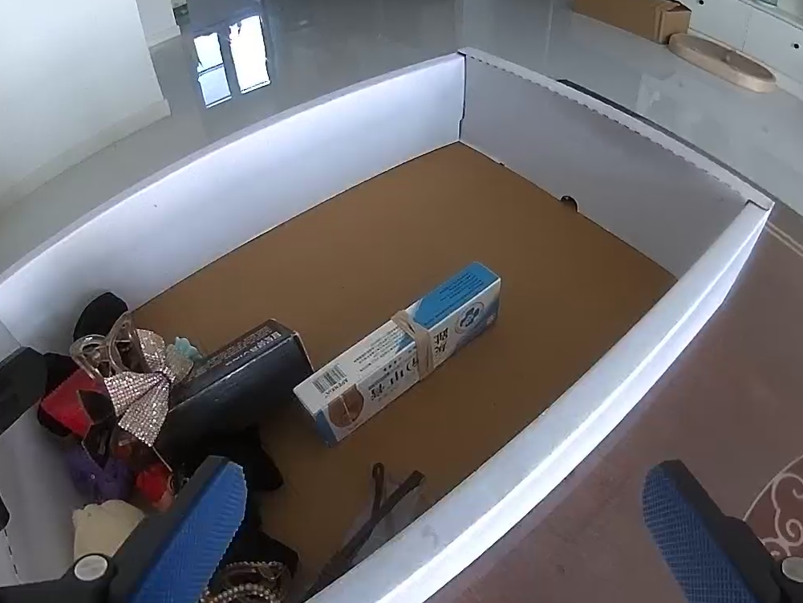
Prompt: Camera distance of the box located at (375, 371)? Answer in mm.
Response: 262 mm

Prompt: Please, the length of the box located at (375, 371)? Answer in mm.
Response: 136 mm

